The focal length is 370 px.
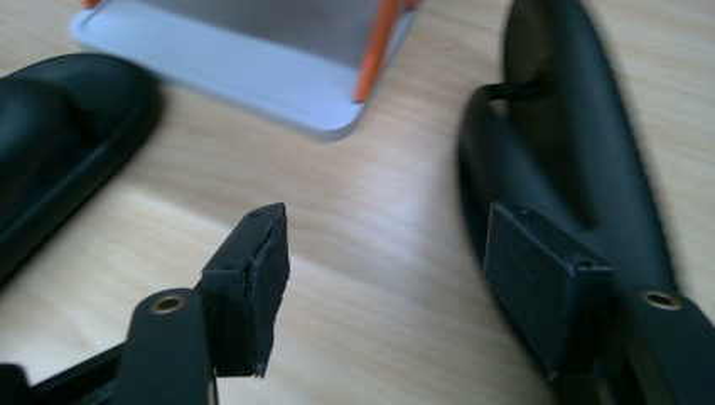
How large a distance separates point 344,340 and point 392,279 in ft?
0.141

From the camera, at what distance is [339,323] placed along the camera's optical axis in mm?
202

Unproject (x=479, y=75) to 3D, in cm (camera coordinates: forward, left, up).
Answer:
(28.2, -9.5, 9.8)

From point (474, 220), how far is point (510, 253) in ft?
0.450

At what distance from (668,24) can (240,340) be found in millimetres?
415

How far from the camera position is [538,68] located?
183 mm

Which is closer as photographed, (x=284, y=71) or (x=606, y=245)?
(x=606, y=245)

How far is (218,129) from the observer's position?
257 mm

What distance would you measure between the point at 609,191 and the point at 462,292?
0.317 ft

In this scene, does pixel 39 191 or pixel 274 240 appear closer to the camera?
pixel 274 240

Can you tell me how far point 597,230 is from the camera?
137 millimetres

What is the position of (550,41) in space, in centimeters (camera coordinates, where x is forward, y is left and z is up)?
(17.1, -9.1, 7.6)

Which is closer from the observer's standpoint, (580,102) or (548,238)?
(548,238)

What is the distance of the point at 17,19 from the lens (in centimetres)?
30.1

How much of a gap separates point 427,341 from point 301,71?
20.4 centimetres

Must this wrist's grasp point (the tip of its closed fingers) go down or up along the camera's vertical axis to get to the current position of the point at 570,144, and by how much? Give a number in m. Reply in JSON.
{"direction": "up", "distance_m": 0.031}

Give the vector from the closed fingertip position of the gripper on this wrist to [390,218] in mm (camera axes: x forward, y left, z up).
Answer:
(118, -12, -4)

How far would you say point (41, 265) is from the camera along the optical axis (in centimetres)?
21.3

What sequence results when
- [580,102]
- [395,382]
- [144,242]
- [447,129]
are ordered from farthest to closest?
[447,129] > [144,242] > [395,382] > [580,102]

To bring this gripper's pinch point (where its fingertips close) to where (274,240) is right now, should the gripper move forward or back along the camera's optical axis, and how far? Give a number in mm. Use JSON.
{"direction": "back", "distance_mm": 28}

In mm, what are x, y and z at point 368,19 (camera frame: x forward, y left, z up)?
(298, -9, 149)

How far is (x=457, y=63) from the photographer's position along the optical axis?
0.287 m

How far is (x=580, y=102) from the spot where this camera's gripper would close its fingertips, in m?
0.109

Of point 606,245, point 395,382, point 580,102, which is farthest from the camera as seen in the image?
point 395,382

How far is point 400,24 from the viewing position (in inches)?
11.68

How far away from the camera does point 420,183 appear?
24.1cm

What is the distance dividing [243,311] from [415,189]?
182mm
